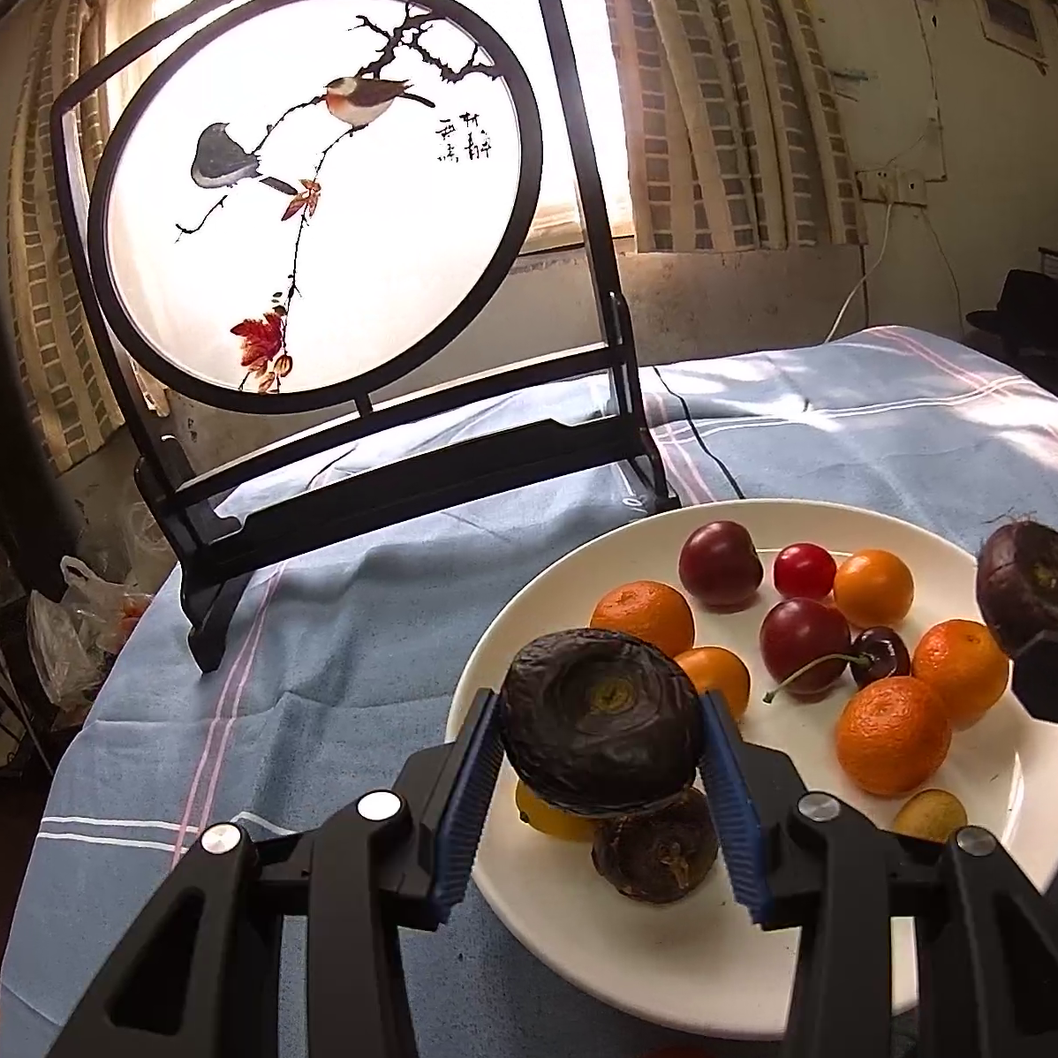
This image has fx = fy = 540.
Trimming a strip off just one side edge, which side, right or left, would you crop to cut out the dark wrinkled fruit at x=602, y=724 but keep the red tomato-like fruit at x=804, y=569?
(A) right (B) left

B

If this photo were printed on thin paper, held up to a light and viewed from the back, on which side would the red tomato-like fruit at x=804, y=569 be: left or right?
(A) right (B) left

B

